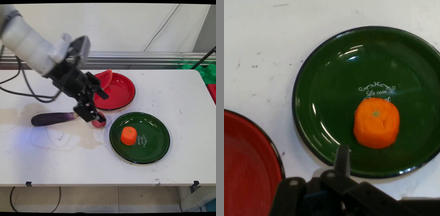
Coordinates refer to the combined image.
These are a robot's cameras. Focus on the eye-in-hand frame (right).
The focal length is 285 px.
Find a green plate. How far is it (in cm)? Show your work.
Location: (420, 69)
Edge pixels: (351, 160), (405, 32)
Size in pixels = √((405 − 351)² + (160 − 32)²) = 139 px
Real size ≈ 21.0 cm
Depth = focal length × real size / size in pixels = 285 × 21.0 / 139 = 43.1 cm
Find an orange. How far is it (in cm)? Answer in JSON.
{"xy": [376, 123], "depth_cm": 35.4}
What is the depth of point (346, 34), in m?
0.438
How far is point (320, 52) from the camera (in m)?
0.427
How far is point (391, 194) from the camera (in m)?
0.363
